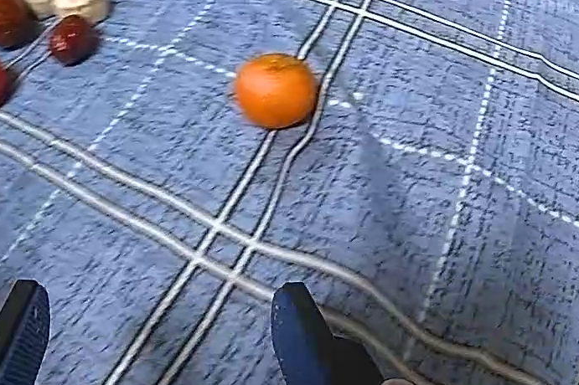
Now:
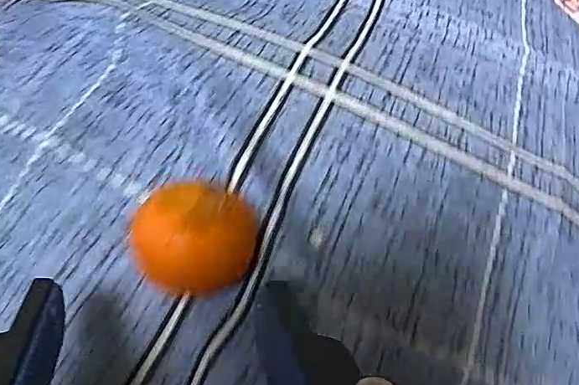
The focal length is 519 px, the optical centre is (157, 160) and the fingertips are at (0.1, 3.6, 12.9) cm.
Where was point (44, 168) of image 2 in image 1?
[167, 67]
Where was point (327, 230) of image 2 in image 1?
[365, 89]
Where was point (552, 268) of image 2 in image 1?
[533, 115]
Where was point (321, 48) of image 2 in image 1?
out of view
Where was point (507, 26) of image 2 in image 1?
out of view
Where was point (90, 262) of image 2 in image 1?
[206, 116]
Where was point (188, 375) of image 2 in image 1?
[276, 174]
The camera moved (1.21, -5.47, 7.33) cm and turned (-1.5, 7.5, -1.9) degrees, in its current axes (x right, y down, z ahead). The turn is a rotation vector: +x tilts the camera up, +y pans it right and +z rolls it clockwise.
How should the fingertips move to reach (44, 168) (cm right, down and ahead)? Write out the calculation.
In image 1: (167, 67)
Lens distortion: small
With the camera's turn undone = (167, 67) rotated by (1.5, -7.5, 1.9) degrees = (102, 52)
Shift in y = 52 - 168 = -116 px
Pixels from centre = 52 - 160 = -108 px
Depth = (focal length * move down - pixels from centre * move ahead) / shift = (519 * (-5.47) - (-108) * 7.33) / (-116) = (-2838.93 - (-791.64)) / (-116) = -2047.29 / (-116) = 17.6 cm
Right of the camera = (x - centre x) * depth / focal length = (44 - 157) * 17.6 / 519 = -3.8 cm
Down from the camera = (y - centre y) * depth / focal length = (168 - 160) * 17.6 / 519 = 0.3 cm
Offset = (right, down, depth) - fingertips = (-3.8, 0.3, 17.6) - (0.1, 3.6, 12.9) = (-3.9, -3.3, 4.7) cm
If I closed now, would that point be between the fingertips? no
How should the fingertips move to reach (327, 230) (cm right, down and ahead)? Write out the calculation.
In image 1: (365, 89)
Lens distortion: significant, but it mostly cancels in the depth
With the camera's turn undone = (365, 89) rotated by (1.5, -7.5, 1.9) degrees = (293, 84)
Shift in y = 84 - 230 = -146 px
Pixels from centre = 84 - 160 = -76 px
Depth = (focal length * move down - pixels from centre * move ahead) / shift = (519 * (-5.47) - (-76) * 7.33) / (-146) = (-2838.93 - (-557.08)) / (-146) = -2281.85 / (-146) = 15.6 cm
Right of the camera ≈ 5.4 cm
Down from the camera ≈ 2.2 cm
Offset = (right, down, depth) - fingertips = (5.4, 2.2, 15.6) - (0.1, 3.6, 12.9) = (5.3, -1.4, 2.7) cm
If I closed now, would that point be between the fingertips? no
